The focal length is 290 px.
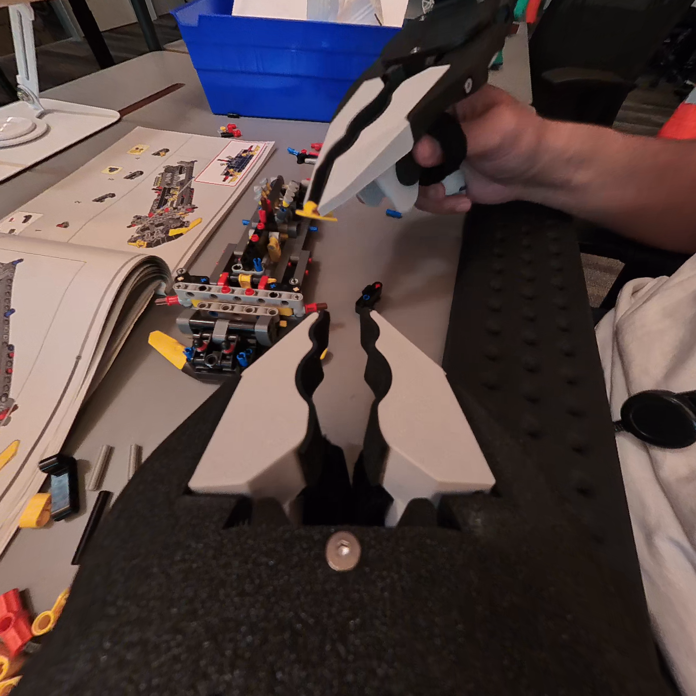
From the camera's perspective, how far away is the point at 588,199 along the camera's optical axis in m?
0.26

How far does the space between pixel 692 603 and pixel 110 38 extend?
5.10m

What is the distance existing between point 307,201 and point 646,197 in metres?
0.30

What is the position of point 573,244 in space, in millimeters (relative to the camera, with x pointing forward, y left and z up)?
(257, -198, 91)

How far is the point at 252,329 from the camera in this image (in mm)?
177

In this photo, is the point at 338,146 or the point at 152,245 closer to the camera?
the point at 338,146

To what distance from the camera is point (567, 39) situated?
890 mm

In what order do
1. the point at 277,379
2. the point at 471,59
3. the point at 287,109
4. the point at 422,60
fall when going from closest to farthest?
1. the point at 277,379
2. the point at 471,59
3. the point at 422,60
4. the point at 287,109

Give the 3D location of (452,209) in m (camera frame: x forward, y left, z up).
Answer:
(0.238, -0.086, 0.113)

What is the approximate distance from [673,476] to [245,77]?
1.921ft

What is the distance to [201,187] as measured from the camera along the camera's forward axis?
1.049 feet

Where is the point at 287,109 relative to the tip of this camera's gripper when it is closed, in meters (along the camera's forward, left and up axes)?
(0.268, 0.087, 0.330)

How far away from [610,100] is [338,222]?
977 millimetres

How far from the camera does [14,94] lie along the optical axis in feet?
3.26

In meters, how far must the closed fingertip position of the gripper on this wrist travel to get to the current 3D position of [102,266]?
0.18

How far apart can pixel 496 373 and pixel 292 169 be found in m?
0.33

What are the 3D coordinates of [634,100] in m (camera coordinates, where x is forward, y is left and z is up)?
(2.564, -2.513, 2.169)

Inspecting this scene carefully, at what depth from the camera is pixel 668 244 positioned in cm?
28.9

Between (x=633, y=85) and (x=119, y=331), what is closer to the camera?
(x=119, y=331)

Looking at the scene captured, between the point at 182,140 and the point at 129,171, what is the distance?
89mm

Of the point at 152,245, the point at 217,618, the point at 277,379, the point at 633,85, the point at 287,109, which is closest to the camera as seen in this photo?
the point at 217,618

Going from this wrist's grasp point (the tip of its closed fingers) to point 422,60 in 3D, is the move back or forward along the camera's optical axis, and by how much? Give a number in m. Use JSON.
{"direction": "forward", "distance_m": 0.020}

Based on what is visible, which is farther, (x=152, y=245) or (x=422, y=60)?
(x=152, y=245)

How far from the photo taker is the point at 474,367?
18.4cm

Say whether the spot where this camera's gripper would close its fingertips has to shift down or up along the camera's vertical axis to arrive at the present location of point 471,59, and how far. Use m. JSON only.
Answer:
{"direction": "up", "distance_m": 0.133}

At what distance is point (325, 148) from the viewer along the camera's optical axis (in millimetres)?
175

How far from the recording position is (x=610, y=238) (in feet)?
1.06
